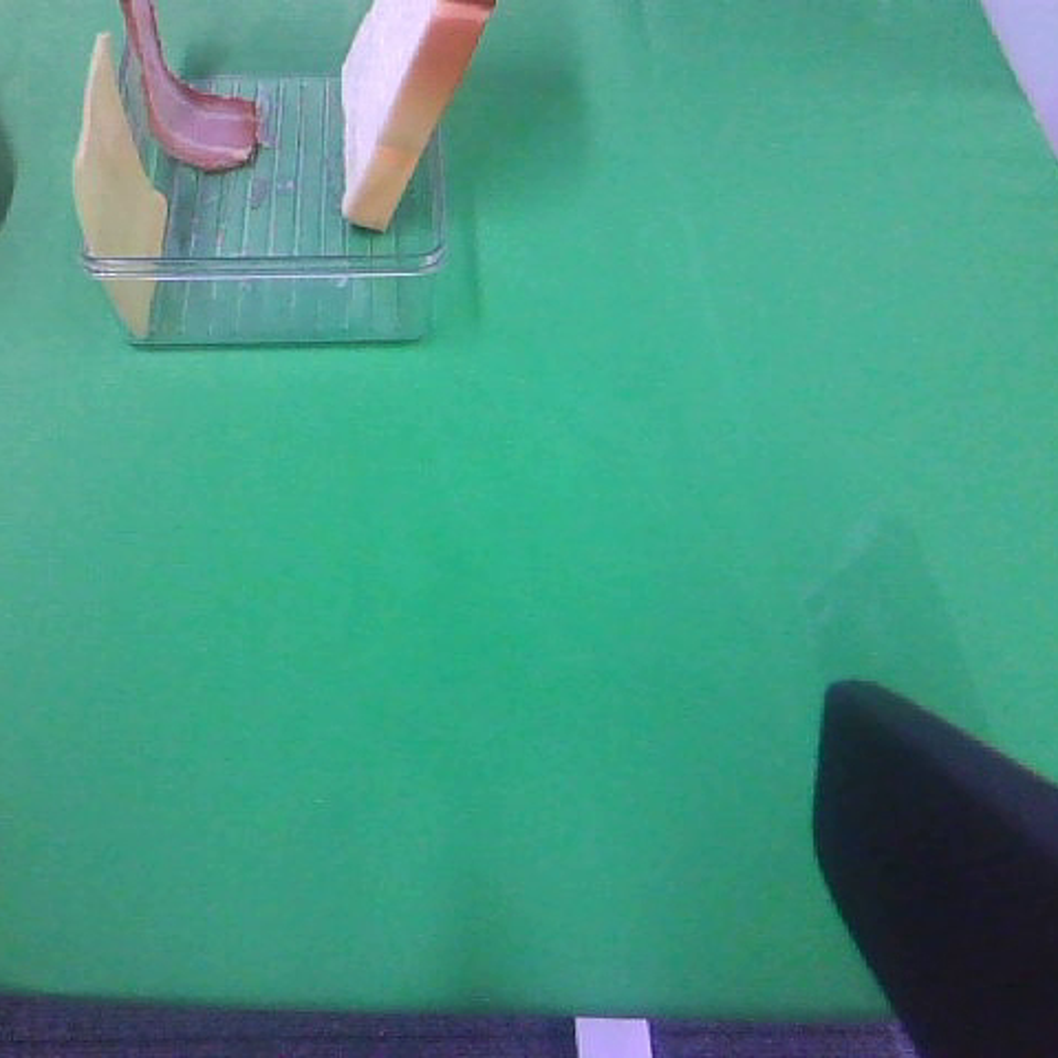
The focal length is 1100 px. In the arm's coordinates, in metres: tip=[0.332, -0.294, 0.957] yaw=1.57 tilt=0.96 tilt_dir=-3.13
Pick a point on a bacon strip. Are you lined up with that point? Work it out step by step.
Bacon strip: pixel (210, 131)
Going straight down, the gripper lands at: (378, 1054)
Offset right in the picture ≈ -0.072 m
Offset up in the picture ≈ 0.375 m
Picture right, in the arm's axes = (cos(yaw), sin(yaw)) = (cos(1.57), sin(1.57)) = (0.001, 1.000)
Picture up, in the arm's axes = (-sin(yaw), cos(yaw)) = (-1.000, 0.001)
Move = offset right × picture right + offset up × picture up = -0.072 × (0.001, 1.000) + 0.375 × (-1.000, 0.001) = (-0.375, -0.072) m
Goal = tip + move = (0.332, -0.294) + (-0.375, -0.072) = (-0.043, -0.366) m
Distance to move = √((-0.375)² + (-0.072)²) = 0.382 m
Lined up (within 0.02 m)? 0.382 ≥ 0.02, so no
